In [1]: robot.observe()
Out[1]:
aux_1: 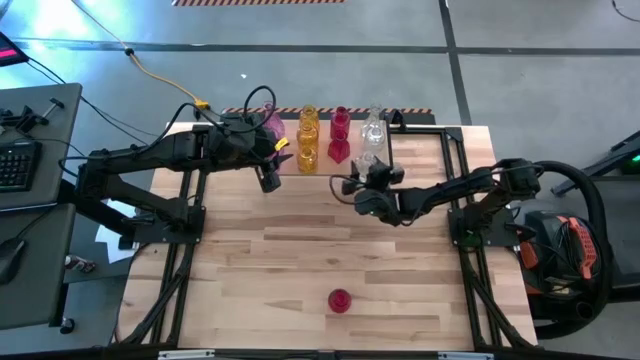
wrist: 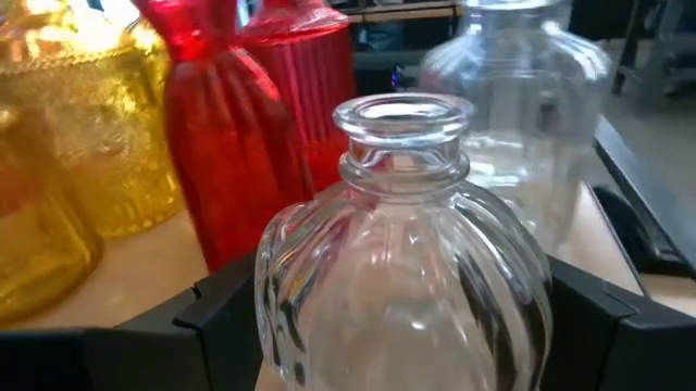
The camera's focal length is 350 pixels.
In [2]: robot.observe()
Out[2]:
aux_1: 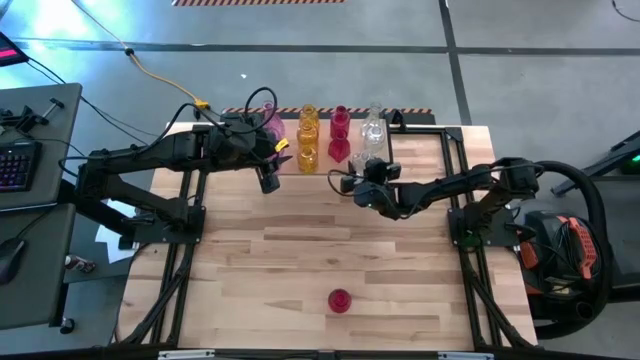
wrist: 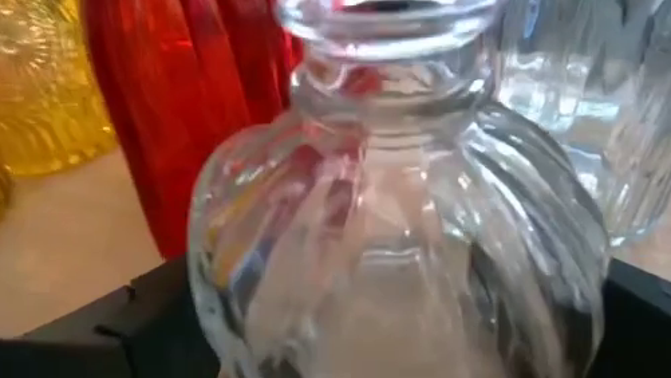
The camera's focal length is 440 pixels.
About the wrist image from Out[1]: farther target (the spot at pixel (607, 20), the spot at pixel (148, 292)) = the spot at pixel (607, 20)
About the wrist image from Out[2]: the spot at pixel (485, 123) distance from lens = 7 cm
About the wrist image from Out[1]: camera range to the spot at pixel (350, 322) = 7 cm
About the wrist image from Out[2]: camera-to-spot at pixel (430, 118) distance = 7 cm
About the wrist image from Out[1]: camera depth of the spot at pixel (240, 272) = 8 cm
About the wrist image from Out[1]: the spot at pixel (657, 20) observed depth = 287 cm
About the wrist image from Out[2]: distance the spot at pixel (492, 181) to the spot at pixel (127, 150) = 9 cm
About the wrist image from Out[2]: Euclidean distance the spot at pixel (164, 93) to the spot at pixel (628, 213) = 12 cm
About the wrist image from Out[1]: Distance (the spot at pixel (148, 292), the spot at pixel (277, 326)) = 11 cm
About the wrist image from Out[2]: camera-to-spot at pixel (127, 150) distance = 11 cm
